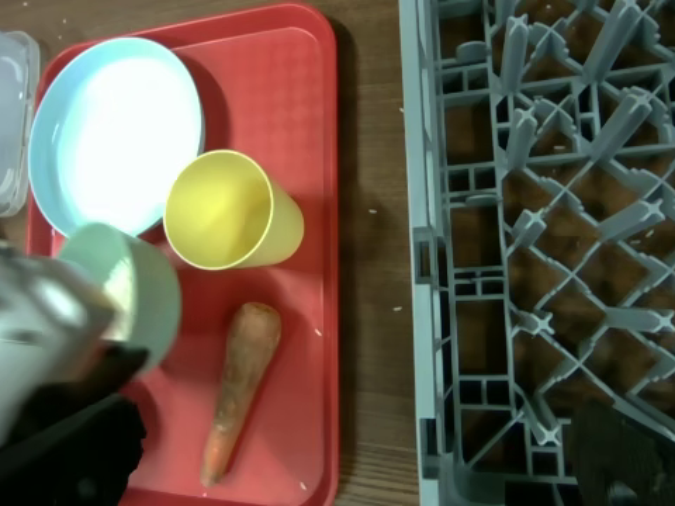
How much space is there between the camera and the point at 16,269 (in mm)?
188

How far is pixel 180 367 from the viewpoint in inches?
14.86

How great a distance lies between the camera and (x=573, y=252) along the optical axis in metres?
0.295

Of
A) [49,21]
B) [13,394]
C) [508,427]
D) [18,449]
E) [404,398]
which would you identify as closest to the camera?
[18,449]

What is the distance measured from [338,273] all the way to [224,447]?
153 mm

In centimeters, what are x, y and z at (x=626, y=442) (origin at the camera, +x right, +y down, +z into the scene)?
(4.9, 3.2, 7.5)

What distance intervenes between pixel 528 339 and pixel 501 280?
0.044 m

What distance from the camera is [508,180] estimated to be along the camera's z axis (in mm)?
309

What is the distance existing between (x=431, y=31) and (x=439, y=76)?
3.0cm

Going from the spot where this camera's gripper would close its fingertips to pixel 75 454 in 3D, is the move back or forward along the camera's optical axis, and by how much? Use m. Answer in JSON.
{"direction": "back", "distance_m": 0.019}

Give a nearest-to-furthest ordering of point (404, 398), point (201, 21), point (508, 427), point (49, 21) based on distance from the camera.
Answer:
point (508, 427)
point (404, 398)
point (201, 21)
point (49, 21)

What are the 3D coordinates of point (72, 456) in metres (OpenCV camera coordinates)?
(-0.043, 0.033, 0.075)

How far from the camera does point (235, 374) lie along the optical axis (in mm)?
329

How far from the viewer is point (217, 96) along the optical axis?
15.44 inches

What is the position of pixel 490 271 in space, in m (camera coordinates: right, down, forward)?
(0.102, 0.013, 0.300)

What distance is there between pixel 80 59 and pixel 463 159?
1.186ft

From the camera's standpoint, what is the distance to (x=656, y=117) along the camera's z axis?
27.6 centimetres

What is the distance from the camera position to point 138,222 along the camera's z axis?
1.315 ft

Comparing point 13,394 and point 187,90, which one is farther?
point 187,90

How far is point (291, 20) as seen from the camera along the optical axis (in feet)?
1.219

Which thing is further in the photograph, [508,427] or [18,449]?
[508,427]

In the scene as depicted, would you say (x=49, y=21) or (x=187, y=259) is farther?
(x=49, y=21)

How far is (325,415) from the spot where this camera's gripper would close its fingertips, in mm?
256

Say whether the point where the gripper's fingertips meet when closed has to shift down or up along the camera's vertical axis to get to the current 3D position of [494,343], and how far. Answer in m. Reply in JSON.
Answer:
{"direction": "down", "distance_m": 0.026}

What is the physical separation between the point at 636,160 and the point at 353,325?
0.219 metres

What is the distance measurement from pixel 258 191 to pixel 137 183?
13.5 cm

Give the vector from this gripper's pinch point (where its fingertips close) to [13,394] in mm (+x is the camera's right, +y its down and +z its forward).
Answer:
(-134, 23, 93)
